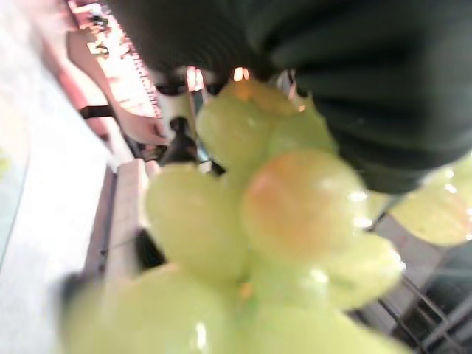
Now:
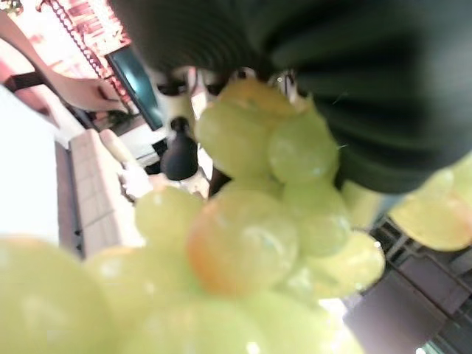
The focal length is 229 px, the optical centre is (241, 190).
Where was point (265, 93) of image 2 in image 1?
moved
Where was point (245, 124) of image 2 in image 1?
moved
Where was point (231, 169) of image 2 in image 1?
moved
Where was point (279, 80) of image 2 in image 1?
moved
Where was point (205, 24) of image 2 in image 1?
on the gripper
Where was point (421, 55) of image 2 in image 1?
on the gripper
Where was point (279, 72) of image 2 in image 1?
on the gripper
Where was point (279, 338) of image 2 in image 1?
out of view
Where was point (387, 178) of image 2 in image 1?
on the gripper
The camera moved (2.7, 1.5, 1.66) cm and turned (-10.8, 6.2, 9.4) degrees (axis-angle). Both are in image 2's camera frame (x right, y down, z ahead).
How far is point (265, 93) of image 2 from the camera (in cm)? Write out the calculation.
In image 1: it moved, so can't triangulate
Depth by eye ≈ 8.4 cm
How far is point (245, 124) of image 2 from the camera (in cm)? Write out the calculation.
In image 1: it moved, so can't triangulate
Depth by eye ≈ 8.3 cm
